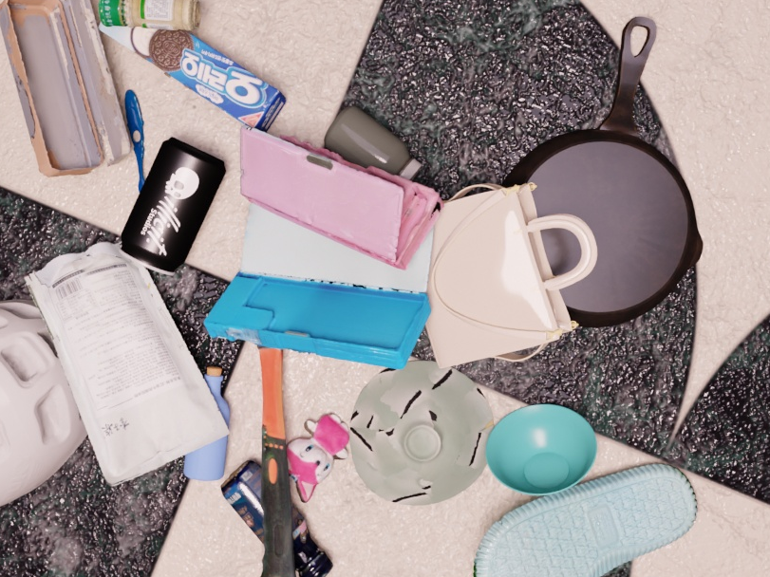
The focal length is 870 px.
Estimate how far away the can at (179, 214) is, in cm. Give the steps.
Opposite edges: (199, 149), (146, 266)
True size ≈ 14.9 cm
Apparent size = √((199 - 146)² + (266 - 149)²) = 128 px
Depth = focal length · true size / apparent size = 870 · 14.9 / 128 = 101.3 cm
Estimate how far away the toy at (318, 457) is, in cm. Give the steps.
Opposite edges: (341, 420), (291, 479)
True size ≈ 9.0 cm
Apparent size = √((341 - 291)² + (479 - 420)²) = 77 px
Depth = focal length · true size / apparent size = 870 · 9.0 / 77 = 101.7 cm
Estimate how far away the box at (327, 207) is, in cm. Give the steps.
Opposite edges: (240, 153), (432, 225)
True size ≈ 21.9 cm
Apparent size = √((432 - 240)² + (225 - 153)²) = 205 px
Depth = focal length · true size / apparent size = 870 · 21.9 / 205 = 92.9 cm
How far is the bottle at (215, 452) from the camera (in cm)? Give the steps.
Opposite edges: (218, 366), (201, 481)
True size ≈ 13.7 cm
Apparent size = √((218 - 201)² + (481 - 366)²) = 116 px
Depth = focal length · true size / apparent size = 870 · 13.7 / 116 = 102.8 cm
